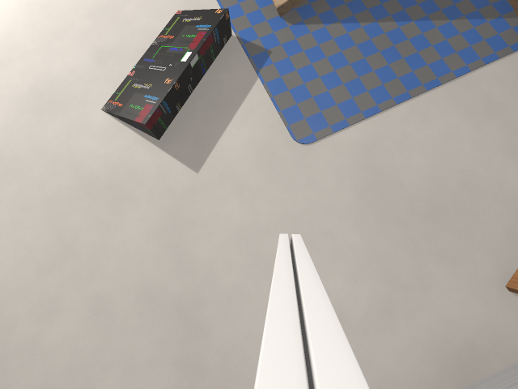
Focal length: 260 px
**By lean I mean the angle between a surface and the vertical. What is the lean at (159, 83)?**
about 67 deg

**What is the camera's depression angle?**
about 76 deg

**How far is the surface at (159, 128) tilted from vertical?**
about 0 deg

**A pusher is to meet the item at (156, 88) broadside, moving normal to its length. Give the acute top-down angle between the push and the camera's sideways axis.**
about 32 deg

